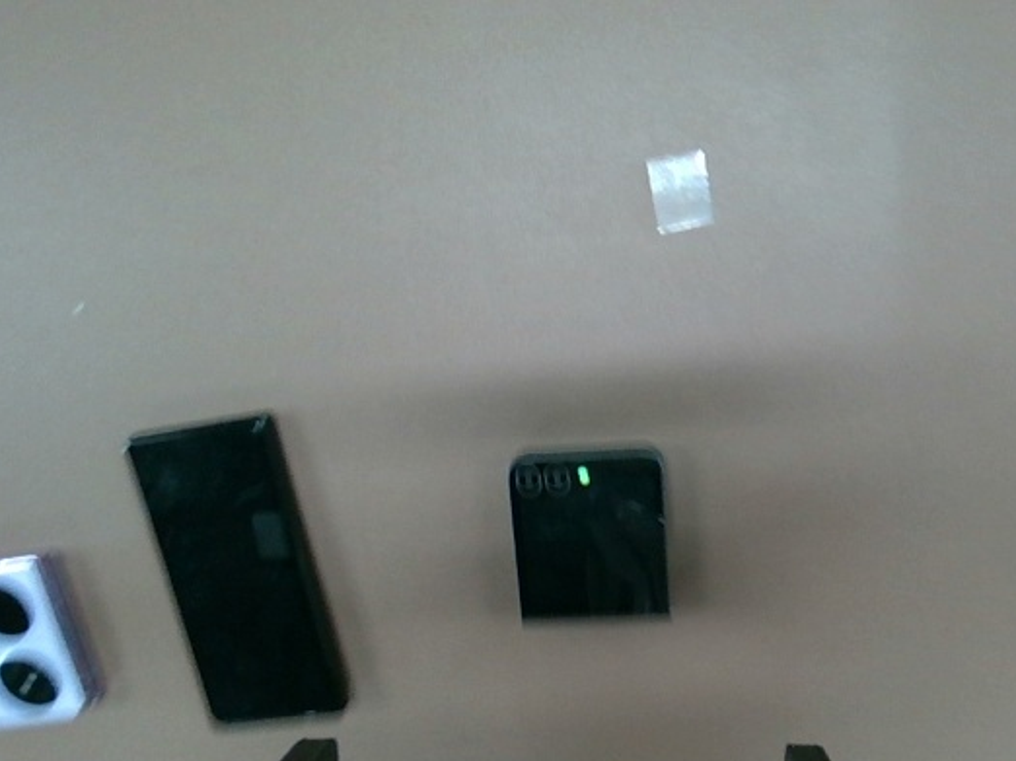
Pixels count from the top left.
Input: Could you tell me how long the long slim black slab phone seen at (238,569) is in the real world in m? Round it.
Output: 0.15
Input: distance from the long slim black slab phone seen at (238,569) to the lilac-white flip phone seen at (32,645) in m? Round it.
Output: 0.11
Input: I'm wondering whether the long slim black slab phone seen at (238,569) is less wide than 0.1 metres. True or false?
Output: True.
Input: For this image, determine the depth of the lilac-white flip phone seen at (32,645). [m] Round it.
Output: 0.37
